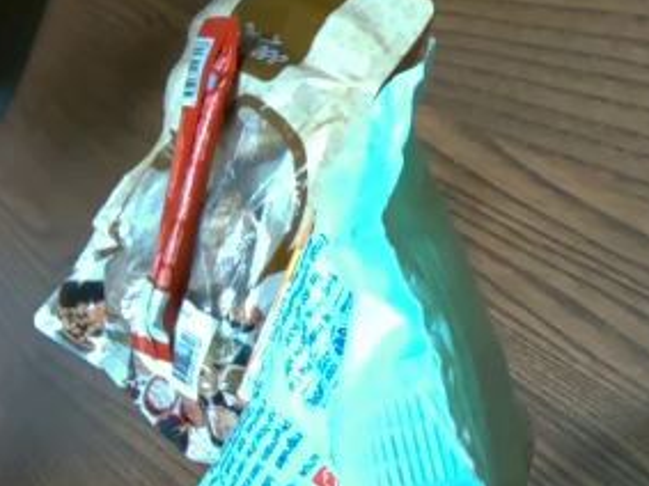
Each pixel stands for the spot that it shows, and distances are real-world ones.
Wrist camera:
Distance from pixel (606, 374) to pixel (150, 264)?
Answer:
8.7 inches.
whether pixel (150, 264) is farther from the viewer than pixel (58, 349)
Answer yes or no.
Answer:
No.
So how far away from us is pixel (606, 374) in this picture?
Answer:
8.8 inches.
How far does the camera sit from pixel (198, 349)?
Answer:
13.2 inches.
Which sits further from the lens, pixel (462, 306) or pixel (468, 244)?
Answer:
Pixel (468, 244).
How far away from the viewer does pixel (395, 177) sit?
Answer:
3.2 inches.
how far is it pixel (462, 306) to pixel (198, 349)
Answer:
10.4 inches.
